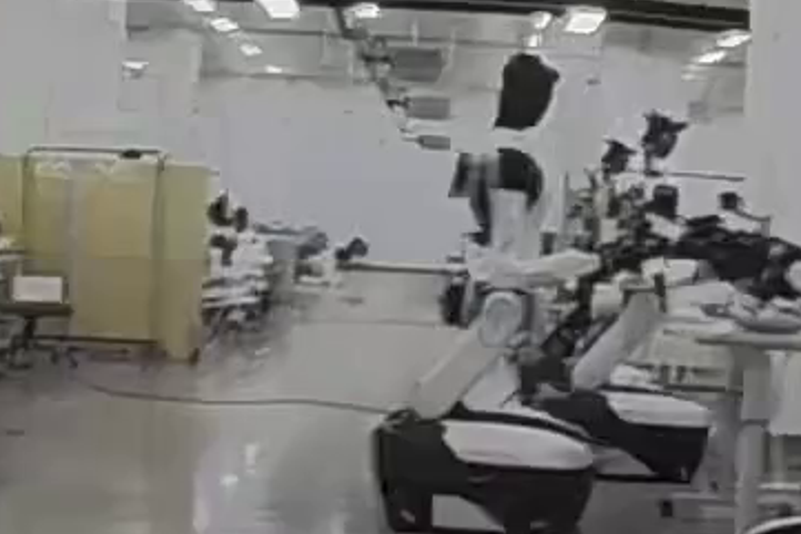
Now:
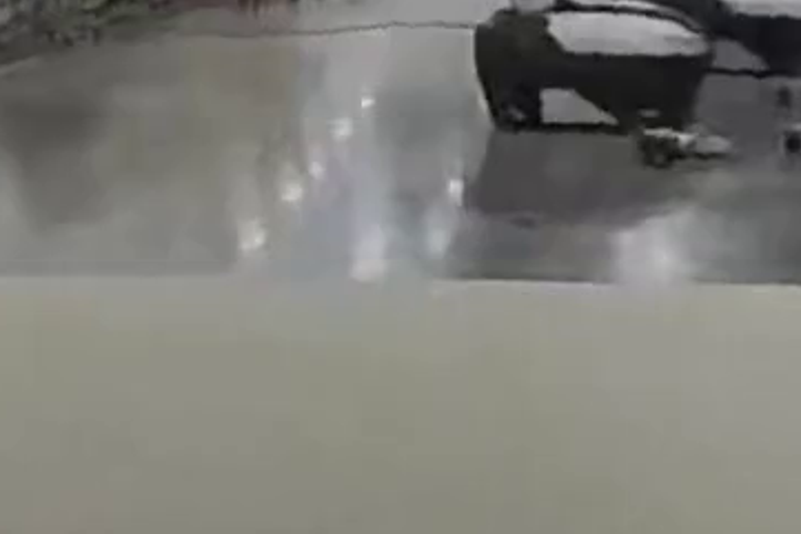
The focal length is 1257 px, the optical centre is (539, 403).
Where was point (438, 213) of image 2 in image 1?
out of view
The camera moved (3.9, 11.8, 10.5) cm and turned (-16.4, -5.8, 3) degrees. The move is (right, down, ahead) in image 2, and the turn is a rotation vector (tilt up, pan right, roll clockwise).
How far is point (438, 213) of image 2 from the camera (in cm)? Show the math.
Same point in image 1: out of view, so can't triangulate
Depth ≈ 313.2 cm
